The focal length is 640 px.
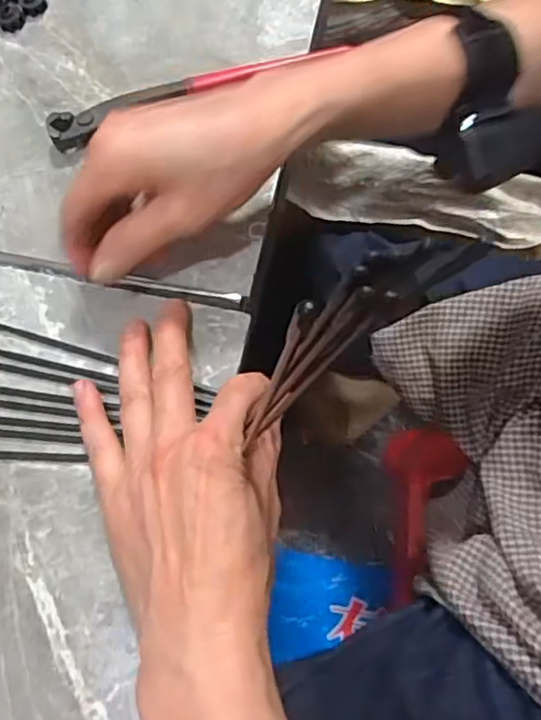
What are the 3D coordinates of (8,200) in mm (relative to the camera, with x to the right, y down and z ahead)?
(-166, -101, 389)

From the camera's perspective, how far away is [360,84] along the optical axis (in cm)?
30.0

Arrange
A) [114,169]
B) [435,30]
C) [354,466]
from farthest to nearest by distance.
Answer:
[354,466], [435,30], [114,169]

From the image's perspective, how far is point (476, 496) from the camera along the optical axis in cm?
62.8

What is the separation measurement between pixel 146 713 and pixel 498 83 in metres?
0.343

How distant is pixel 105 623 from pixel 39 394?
0.392ft

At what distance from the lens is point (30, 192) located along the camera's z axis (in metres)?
0.391

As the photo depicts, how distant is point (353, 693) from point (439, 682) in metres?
0.065

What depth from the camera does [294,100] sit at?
11.58 inches

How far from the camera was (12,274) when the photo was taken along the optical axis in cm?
37.5

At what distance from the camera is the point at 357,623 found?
100.6 centimetres

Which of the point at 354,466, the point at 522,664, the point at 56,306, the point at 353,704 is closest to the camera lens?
the point at 56,306

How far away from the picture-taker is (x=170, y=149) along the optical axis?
28.0 cm

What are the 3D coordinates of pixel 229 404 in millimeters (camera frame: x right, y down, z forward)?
(-20, 20, 311)

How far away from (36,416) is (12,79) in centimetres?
24.2

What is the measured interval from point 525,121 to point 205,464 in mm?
250

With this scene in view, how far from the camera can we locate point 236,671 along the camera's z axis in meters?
0.265

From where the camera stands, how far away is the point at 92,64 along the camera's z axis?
422mm

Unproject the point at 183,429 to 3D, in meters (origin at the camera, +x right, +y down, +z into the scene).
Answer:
(-0.041, 0.031, 0.303)

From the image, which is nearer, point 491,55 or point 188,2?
point 491,55

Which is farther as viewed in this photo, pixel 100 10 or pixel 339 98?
pixel 100 10

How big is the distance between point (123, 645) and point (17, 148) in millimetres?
301
